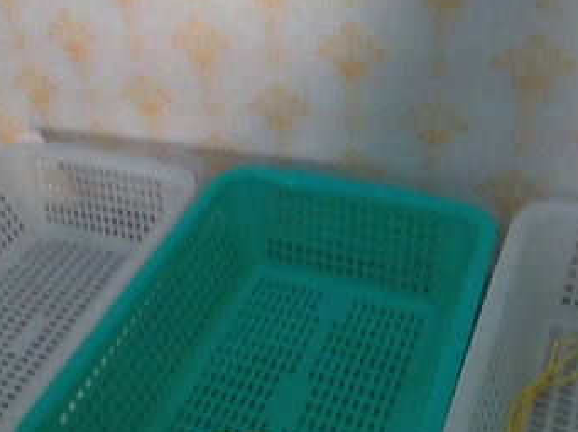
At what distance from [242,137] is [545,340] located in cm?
33.3

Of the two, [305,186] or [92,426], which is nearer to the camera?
[92,426]

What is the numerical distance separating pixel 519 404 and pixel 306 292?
0.713ft

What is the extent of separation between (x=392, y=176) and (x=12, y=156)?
415 mm

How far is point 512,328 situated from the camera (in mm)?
513

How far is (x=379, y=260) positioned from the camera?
0.627 metres

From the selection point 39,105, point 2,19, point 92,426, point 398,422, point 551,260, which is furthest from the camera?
point 39,105

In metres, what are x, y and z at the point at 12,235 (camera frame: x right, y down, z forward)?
(-0.313, 0.022, 0.727)

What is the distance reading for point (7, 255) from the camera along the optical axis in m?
0.717

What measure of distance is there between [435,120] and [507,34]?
9.6cm

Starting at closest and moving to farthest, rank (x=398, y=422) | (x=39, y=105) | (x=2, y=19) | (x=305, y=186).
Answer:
(x=398, y=422) → (x=305, y=186) → (x=2, y=19) → (x=39, y=105)

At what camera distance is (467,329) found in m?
0.474

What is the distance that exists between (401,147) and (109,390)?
1.075 feet

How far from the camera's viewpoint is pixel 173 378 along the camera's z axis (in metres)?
0.572

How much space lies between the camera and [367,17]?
0.538m

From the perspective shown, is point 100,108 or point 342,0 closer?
point 342,0

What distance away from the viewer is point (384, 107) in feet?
1.923

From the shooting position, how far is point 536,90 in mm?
533

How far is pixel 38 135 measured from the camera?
75.7cm

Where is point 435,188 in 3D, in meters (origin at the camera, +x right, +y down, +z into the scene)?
(0.134, -0.026, 0.623)

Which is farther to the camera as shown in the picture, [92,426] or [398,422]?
[398,422]

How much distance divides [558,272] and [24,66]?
0.569 meters

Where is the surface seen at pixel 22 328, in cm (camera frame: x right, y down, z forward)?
(-26.6, 11.2, 64.2)
